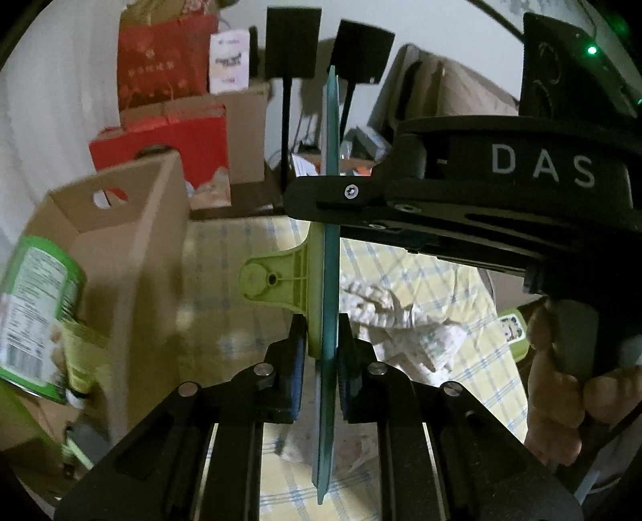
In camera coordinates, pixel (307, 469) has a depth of 14 centimeters.
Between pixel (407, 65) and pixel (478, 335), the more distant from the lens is pixel (407, 65).
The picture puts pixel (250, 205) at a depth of 60 centimeters.
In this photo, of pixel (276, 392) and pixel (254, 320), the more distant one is pixel (254, 320).
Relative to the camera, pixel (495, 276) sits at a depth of 58 centimeters.
